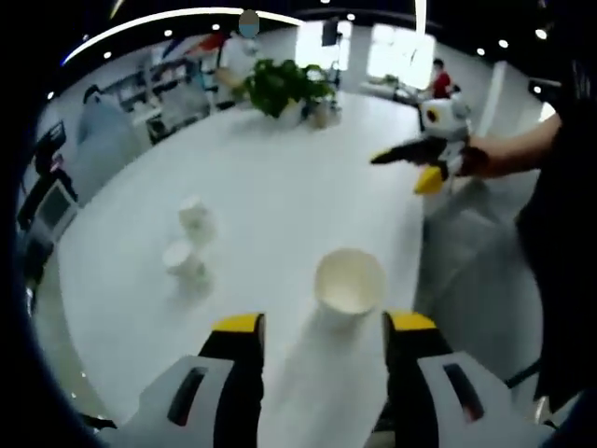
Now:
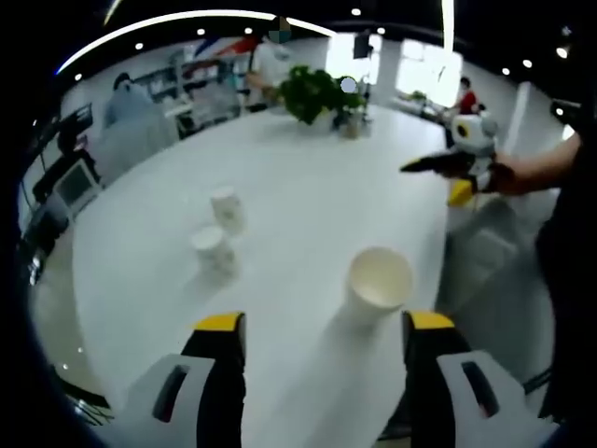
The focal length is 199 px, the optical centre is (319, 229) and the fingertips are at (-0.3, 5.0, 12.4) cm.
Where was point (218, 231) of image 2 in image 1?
[187, 245]
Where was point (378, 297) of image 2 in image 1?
[347, 303]
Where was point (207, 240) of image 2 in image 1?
[176, 256]
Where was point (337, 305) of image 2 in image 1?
[310, 309]
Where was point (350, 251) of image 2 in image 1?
[320, 251]
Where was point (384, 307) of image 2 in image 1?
[355, 314]
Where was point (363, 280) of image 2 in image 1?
[332, 285]
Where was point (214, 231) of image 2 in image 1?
[182, 245]
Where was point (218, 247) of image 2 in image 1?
[188, 262]
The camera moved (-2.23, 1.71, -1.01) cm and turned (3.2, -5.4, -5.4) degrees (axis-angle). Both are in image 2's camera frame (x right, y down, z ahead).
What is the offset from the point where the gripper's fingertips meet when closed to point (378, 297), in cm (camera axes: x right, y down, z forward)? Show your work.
In image 1: (347, 303)
Lens distortion: small
Corrected for the turn = (347, 303) rotated by (-3.2, 5.4, 5.4) degrees = (359, 321)
Shift in y = 321 − 297 = 24 px
Pixels from centre = 321 − 229 = 92 px
Depth = (focal length × move down − pixels from centre × move ahead) / shift = (199 × 1.71 − 92 × (-1.01)) / 24 = (340.29 − (-92.92)) / 24 = 433.21 / 24 = 18.1 cm
Right of the camera ≈ 5.7 cm
Down from the camera ≈ 6.6 cm
From the fingertips = (right, down, depth) − fingertips = (5.7, 6.6, 18.1) − (-0.3, 5.0, 12.4) = (6.0, 1.6, 5.7) cm
Between the fingers? no
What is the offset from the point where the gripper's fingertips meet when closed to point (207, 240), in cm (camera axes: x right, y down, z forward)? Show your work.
In image 1: (176, 256)
Lens distortion: too large to triangulate
Estimated depth ≈ 23.5 cm
Right of the camera ≈ -14.9 cm
Down from the camera ≈ 1.4 cm
From the fingertips = (right, down, depth) − fingertips = (-14.9, 1.4, 23.5) − (-0.3, 5.0, 12.4) = (-14.6, -3.6, 11.1) cm
Between the fingers? no
